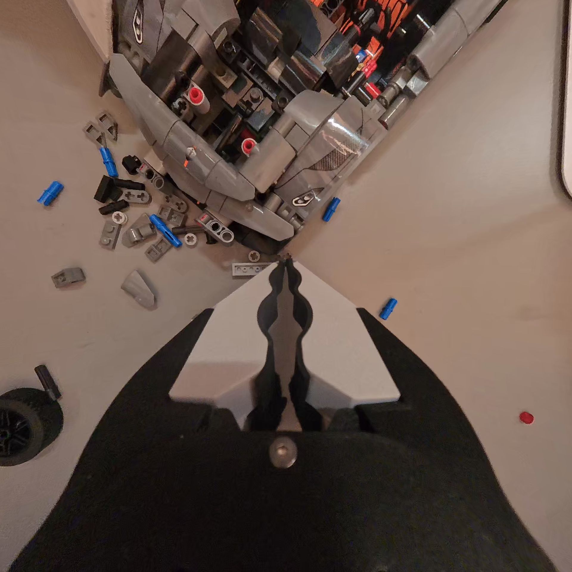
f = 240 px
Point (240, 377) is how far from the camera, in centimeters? 6.8 cm
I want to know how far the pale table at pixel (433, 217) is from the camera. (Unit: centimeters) 16.4 cm
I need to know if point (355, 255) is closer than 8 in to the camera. Yes
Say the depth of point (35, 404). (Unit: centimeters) 14.5 cm
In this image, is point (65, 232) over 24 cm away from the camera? No
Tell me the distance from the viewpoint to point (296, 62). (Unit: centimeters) 11.1 cm
